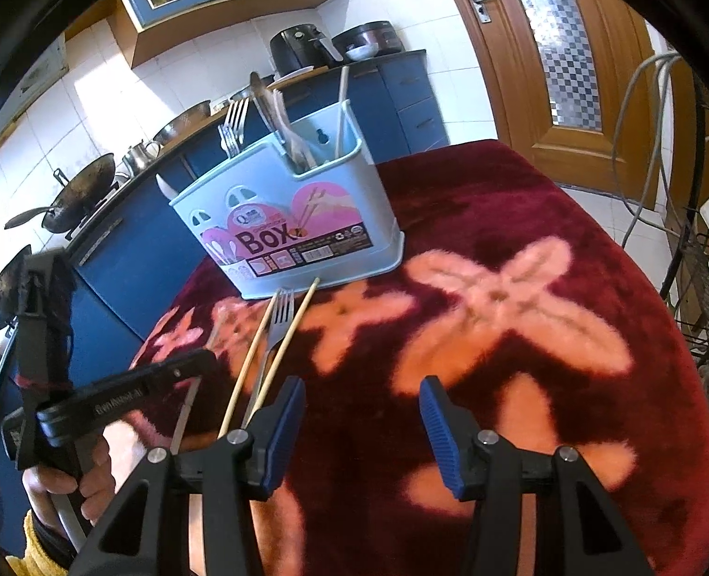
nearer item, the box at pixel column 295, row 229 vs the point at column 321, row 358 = point at column 321, row 358
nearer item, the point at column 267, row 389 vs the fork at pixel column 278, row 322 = point at column 267, row 389
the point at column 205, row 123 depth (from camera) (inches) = 22.6
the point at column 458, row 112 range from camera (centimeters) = 124.5
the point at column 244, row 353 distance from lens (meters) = 0.231
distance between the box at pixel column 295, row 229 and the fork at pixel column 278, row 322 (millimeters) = 82
